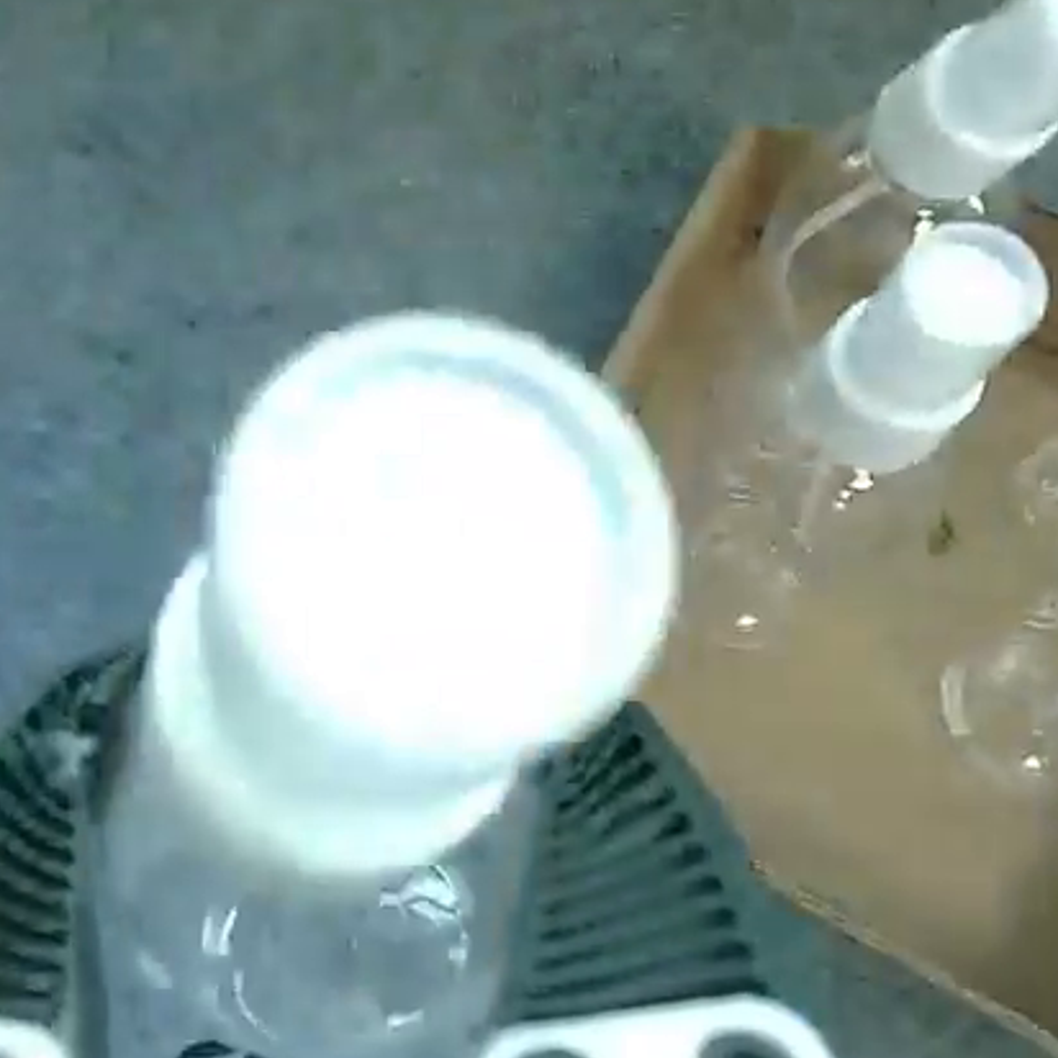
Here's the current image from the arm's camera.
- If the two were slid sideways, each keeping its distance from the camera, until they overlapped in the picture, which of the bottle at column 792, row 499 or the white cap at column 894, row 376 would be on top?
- the white cap
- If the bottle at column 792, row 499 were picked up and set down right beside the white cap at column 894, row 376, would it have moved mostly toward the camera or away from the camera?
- toward the camera
